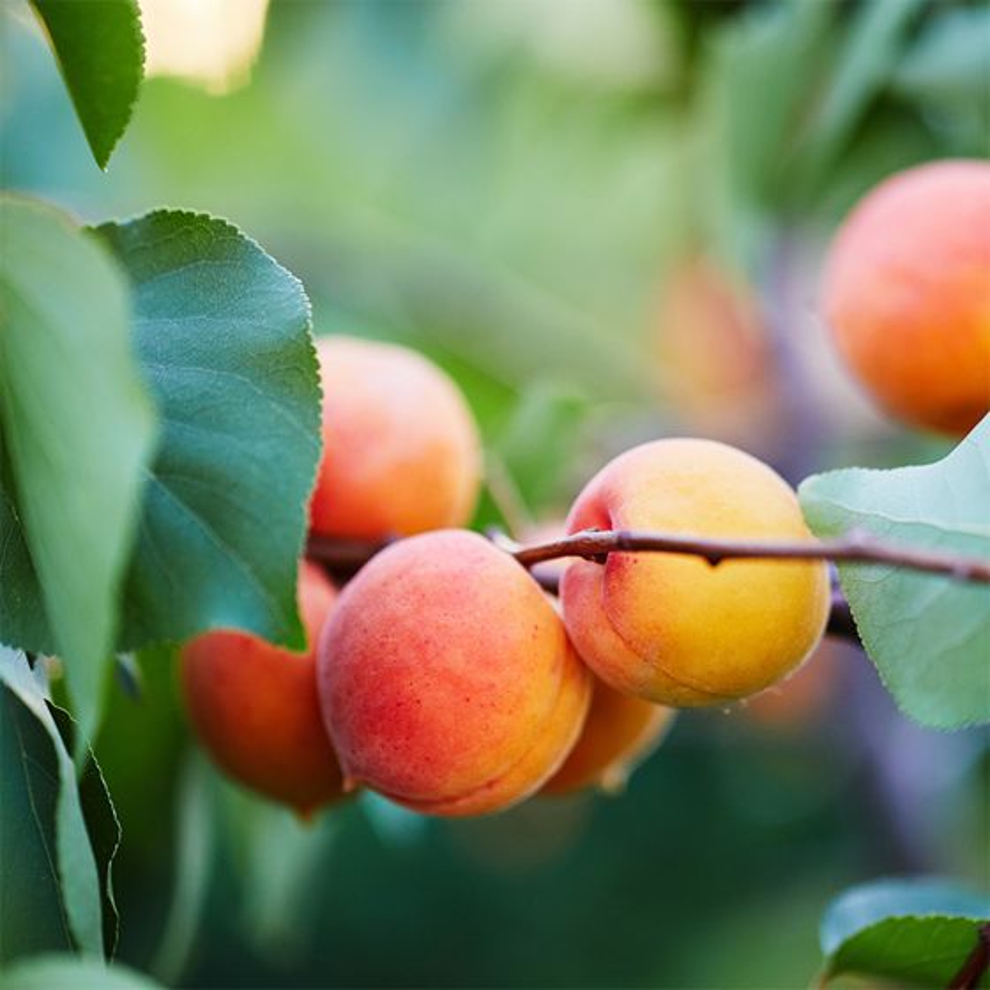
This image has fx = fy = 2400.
(1) Depth of the yellow apricot located at x=683, y=593 from the viewer in inches? Digits only.
Solution: 15.4
(2) Distance of the apricot cluster from the lens in inches? Digits only.
Solution: 15.9
(3) ok so the spot at x=214, y=589 and the spot at x=115, y=423, which one is further away from the camera in this shot
Solution: spot at x=214, y=589
(4) Give me the depth of the apricot located at x=448, y=679. (in inches) Digits only.
Solution: 15.9
(5) Find the depth of the brown branch located at x=695, y=547. (in inches) Digits only.
Solution: 14.6
(6) The spot at x=122, y=50 is how far from the camera in inches? Digits only.
Solution: 15.3
(7) Range to the spot at x=913, y=501 in inches? Digits only.
Solution: 15.2
